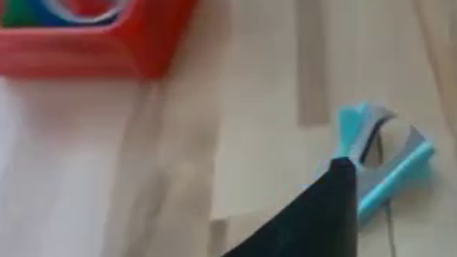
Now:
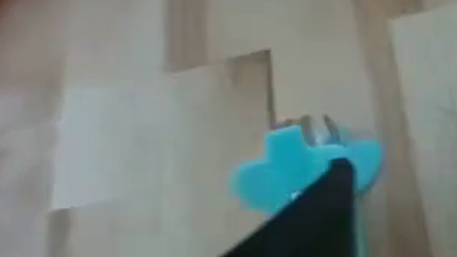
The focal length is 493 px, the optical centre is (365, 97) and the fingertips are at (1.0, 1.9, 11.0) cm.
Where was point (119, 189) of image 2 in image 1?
[264, 205]
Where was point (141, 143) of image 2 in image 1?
[281, 174]
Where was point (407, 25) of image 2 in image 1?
out of view
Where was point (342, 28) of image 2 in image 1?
[428, 103]
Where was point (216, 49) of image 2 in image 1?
[335, 113]
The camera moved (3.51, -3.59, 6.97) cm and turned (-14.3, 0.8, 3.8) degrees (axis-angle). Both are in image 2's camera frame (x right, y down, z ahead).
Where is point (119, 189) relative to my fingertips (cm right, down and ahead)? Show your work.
Match in image 1: (264, 205)
Lens distortion: small
Corrected for the turn = (264, 205) rotated by (14.3, -0.8, -3.8) degrees = (263, 87)
Disparity in x = 263 − 119 = 144 px
Pixels from centre = 263 − 365 = -102 px
Depth = (focal length × move right − pixels from centre × move ahead) / disparity = (493 × 3.51 − (-102) × 6.97) / 144 = (1730.43 − (-710.94)) / 144 = 2441.37 / 144 = 17.0 cm
Right of the camera = (x − centre x) × depth / focal length = (119 − 365) × 17.0 / 493 = -8.5 cm
Down from the camera = (y − centre y) × depth / focal length = (189 − 97) × 17.0 / 493 = 3.2 cm
Offset = (right, down, depth) − fingertips = (-8.5, 3.2, 17.0) − (1.0, 1.9, 11.0) = (-9.5, 1.3, 6.0) cm
Would the fingertips close on that exact spot? no
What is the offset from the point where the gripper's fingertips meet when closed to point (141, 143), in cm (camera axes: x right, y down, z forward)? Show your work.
Match in image 1: (281, 174)
Lens distortion: small
Corrected for the turn = (281, 174) rotated by (14.3, -0.8, -3.8) degrees = (276, 56)
Disparity in x = 276 − 141 = 135 px
Pixels from centre = 276 − 365 = -89 px
Depth = (focal length × move right − pixels from centre × move ahead) / disparity = (493 × 3.51 − (-89) × 6.97) / 135 = (1730.43 − (-620.33)) / 135 = 2350.76 / 135 = 17.4 cm
Right of the camera = (x − centre x) × depth / focal length = (141 − 365) × 17.4 / 493 = -7.9 cm
Down from the camera = (y − centre y) × depth / focal length = (143 − 97) × 17.4 / 493 = 1.6 cm
Offset = (right, down, depth) − fingertips = (-7.9, 1.6, 17.4) − (1.0, 1.9, 11.0) = (-8.9, -0.3, 6.4) cm
Would the fingertips close on that exact spot? no
